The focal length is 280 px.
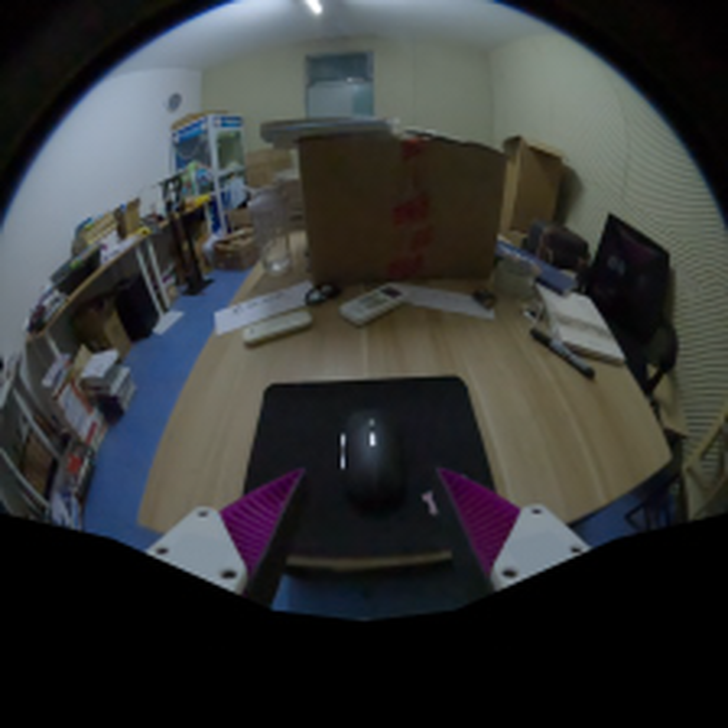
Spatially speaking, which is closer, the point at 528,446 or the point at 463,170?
the point at 528,446

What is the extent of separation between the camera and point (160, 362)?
1475 mm

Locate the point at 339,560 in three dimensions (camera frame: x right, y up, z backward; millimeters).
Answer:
(-22, -175, -207)

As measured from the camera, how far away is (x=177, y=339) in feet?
5.433

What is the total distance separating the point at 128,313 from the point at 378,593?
7.380ft

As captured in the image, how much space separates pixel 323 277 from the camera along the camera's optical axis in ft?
1.796

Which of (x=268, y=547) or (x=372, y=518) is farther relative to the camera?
(x=372, y=518)

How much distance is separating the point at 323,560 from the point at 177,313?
234.2 centimetres

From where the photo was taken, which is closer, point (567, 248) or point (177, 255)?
point (567, 248)

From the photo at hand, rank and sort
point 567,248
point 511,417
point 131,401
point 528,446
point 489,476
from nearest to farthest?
point 489,476, point 528,446, point 511,417, point 131,401, point 567,248

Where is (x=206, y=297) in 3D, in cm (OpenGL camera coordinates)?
(-133.0, 55.4, -208.4)

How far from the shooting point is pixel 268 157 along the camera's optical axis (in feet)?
7.903

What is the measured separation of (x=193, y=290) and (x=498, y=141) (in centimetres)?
386.2

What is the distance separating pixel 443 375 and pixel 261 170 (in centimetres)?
331.0

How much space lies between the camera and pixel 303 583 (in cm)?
69.1

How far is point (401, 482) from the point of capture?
24.2 cm

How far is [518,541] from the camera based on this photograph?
0.075 m

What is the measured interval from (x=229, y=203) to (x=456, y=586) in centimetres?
379.8

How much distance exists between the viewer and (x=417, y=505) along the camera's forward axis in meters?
0.243

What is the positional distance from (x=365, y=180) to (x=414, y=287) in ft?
0.773

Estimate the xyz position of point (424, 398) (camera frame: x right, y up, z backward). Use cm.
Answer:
(7.2, -4.2, -33.9)

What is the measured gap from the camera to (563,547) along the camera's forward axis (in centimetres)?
6.2

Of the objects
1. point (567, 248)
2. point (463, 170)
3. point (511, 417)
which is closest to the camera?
point (511, 417)
